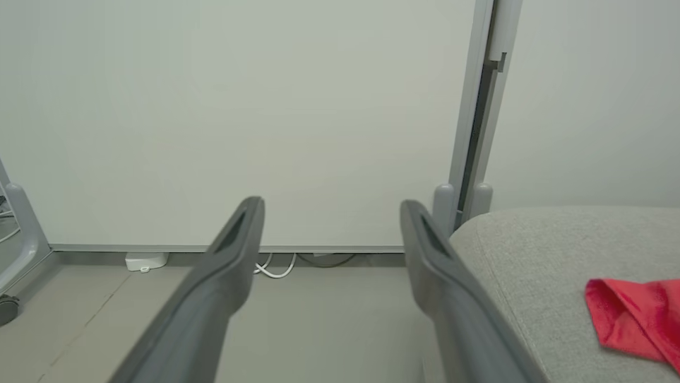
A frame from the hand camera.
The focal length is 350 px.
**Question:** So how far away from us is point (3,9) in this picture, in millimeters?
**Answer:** 571 millimeters

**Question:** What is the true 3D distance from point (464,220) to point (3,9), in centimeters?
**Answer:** 98.4 centimeters

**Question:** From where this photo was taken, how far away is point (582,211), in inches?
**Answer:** 16.7 inches

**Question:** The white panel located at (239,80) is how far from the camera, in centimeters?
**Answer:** 63.0 centimeters

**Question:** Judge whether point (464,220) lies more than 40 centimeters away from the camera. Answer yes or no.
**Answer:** yes

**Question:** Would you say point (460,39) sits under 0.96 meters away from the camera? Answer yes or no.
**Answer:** yes

